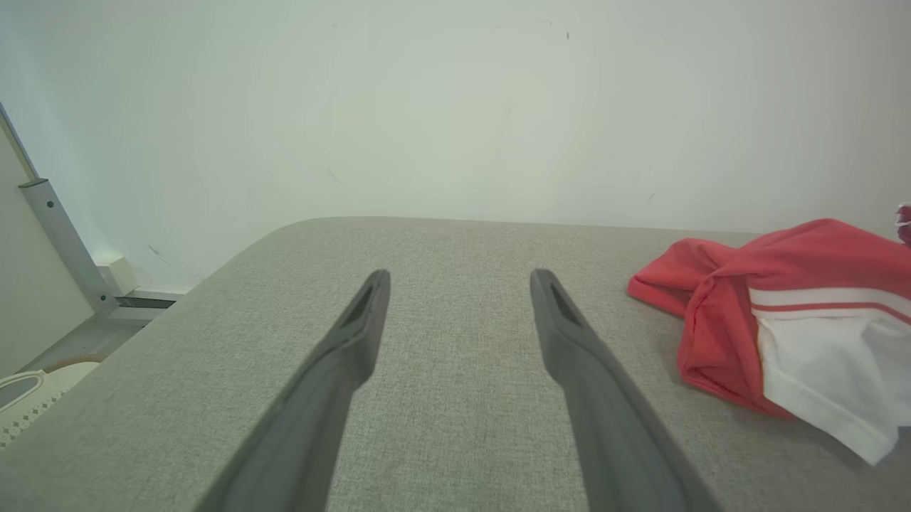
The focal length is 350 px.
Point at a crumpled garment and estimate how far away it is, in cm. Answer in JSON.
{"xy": [783, 284], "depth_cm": 19.7}
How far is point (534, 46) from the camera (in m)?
0.515
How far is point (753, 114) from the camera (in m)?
0.529
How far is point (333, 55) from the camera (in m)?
0.542
